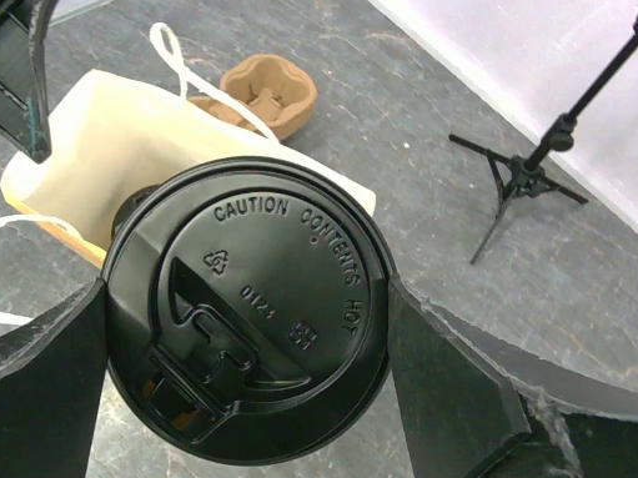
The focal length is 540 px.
nearest pick (the spot at pixel column 396, row 256, the spot at pixel column 156, row 298): the spot at pixel column 156, row 298
extra depth of the spot at pixel column 371, row 467 over the spot at pixel column 312, row 229: 15 inches
true distance the spot at pixel column 135, row 398 to the spot at pixel column 156, row 298: 1 inch
the spot at pixel column 192, row 245 to the coffee cup @ column 247, row 317 straight line: 1 inch
range the spot at pixel column 197, row 351 to the spot at pixel column 312, row 229: 2 inches
